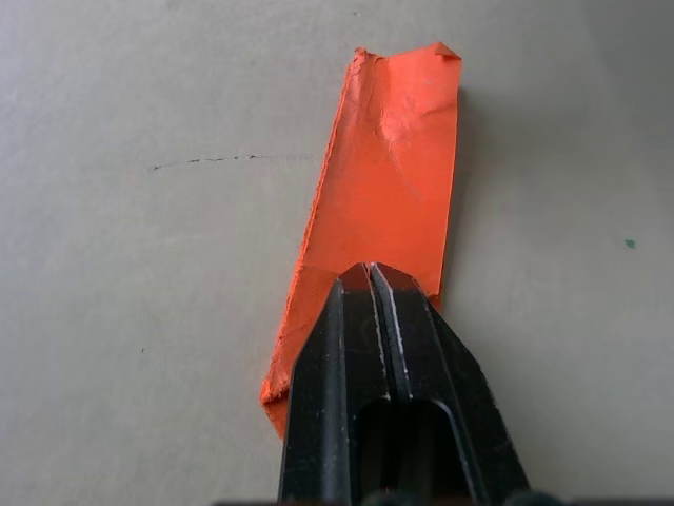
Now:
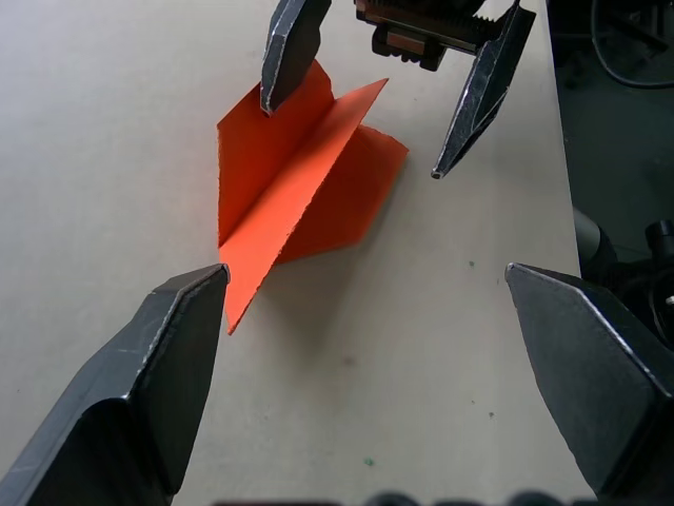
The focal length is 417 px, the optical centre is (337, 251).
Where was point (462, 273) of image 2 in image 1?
[620, 251]
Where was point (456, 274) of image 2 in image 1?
[610, 256]
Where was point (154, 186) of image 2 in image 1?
[65, 258]
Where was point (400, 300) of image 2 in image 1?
[538, 338]
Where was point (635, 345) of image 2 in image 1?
on the gripper
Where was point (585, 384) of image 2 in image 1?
on the gripper
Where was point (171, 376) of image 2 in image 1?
on the gripper
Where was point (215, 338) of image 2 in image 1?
on the gripper
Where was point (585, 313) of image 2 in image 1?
on the gripper
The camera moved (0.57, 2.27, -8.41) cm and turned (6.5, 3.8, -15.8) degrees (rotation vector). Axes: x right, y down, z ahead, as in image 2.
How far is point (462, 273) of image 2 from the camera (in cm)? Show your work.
Match in image 1: (620, 251)
Lens distortion: small
With the camera's turn undone = (620, 251) rotated by (-6.5, -3.8, 15.8) degrees = (569, 369)
Shift in x = 569 − 462 = 107 px
Pixels from centre = 569 − 337 = 232 px
Depth = (focal length × move right − pixels from centre × move ahead) ÷ shift = (417 × 0.57 − 232 × (-8.41)) ÷ 107 = (237.69 − (-1951.12)) ÷ 107 = 2188.81 ÷ 107 = 20.5 cm
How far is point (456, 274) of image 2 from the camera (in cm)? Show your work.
Match in image 1: (610, 256)
Lens distortion: small
With the camera's turn undone = (610, 256) rotated by (-6.5, -3.8, 15.8) degrees = (559, 371)
Shift in x = 559 − 456 = 103 px
Pixels from centre = 559 − 337 = 222 px
Depth = (focal length × move right − pixels from centre × move ahead) ÷ shift = (417 × 0.57 − 222 × (-8.41)) ÷ 103 = (237.69 − (-1867.02)) ÷ 103 = 2104.71 ÷ 103 = 20.4 cm
